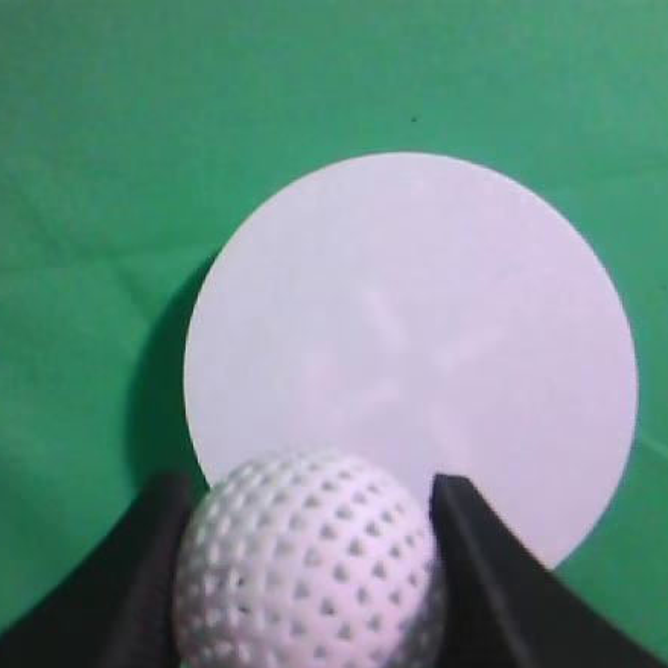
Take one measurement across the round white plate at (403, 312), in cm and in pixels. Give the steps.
True size: about 11.5 cm
Edges: (202, 288), (636, 395)
Size in the image = sqrt((636 - 202)^2 + (395 - 288)^2) = 447 px
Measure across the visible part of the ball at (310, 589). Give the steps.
True size: about 3.4 cm
Edges: (175, 589), (443, 589)
Size in the image = 443 - 175 = 268 px
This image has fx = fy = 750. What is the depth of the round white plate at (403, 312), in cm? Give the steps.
Depth = focal length * true size / size in the image = 750 * 11.5 / 447 = 19.3 cm
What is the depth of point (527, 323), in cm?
19.5
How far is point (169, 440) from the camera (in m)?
0.20
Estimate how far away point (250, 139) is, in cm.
21.5
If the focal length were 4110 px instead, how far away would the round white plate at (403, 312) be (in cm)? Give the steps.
Depth = focal length * true size / size in the image = 4110 * 11.5 / 447 = 105.7 cm
